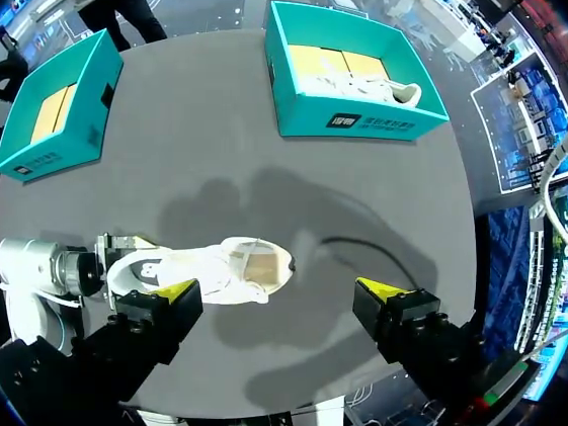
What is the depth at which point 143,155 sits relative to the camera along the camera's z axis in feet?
1.141

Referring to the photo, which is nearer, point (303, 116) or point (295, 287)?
point (303, 116)

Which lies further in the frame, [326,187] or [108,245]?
[326,187]

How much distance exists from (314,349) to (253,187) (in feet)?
1.124

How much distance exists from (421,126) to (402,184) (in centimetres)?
14.6

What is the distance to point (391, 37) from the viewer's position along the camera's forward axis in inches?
15.55

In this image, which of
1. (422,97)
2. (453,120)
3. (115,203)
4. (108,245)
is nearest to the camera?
(108,245)

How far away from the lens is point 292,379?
34.9 centimetres

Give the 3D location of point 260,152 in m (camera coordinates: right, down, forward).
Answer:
(-0.044, -0.115, 0.394)

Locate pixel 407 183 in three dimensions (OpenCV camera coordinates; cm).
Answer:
(29.9, -6.8, 45.5)

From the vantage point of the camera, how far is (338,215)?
0.408 meters

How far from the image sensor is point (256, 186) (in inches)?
15.16

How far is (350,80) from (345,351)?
0.564 m

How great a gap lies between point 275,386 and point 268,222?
0.350 meters

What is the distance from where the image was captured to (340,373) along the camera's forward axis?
36.9 cm

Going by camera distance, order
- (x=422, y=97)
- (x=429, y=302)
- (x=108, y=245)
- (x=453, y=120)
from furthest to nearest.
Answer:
(x=453, y=120) > (x=422, y=97) > (x=108, y=245) > (x=429, y=302)

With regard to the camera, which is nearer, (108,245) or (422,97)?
(108,245)

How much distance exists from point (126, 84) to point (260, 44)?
0.361m

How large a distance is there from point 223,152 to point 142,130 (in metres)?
0.191

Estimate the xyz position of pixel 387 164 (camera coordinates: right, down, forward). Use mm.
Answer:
(240, -111, 448)

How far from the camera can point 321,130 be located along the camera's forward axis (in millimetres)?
391

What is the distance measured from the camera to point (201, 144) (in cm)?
37.4

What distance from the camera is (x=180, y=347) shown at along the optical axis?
1.051ft
